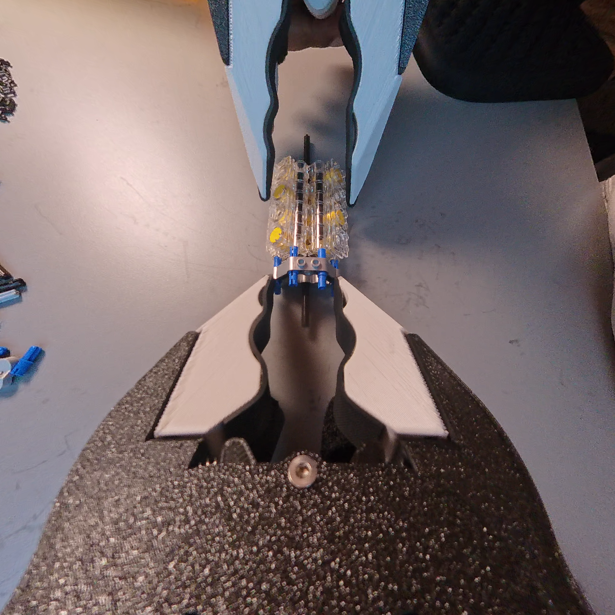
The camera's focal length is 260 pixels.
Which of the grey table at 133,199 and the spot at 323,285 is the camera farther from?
the grey table at 133,199
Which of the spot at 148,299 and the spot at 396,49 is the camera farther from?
the spot at 148,299
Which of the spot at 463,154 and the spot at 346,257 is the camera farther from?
the spot at 463,154
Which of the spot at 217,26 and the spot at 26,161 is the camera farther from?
the spot at 26,161
